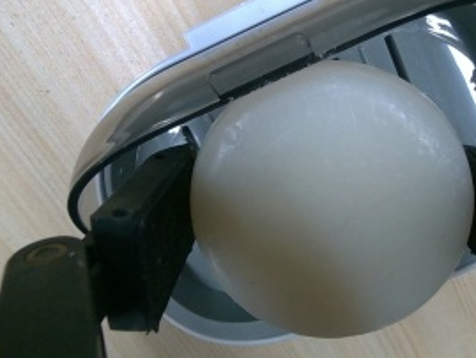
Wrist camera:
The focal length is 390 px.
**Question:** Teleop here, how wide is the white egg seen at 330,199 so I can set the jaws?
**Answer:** Probably around 60 mm.

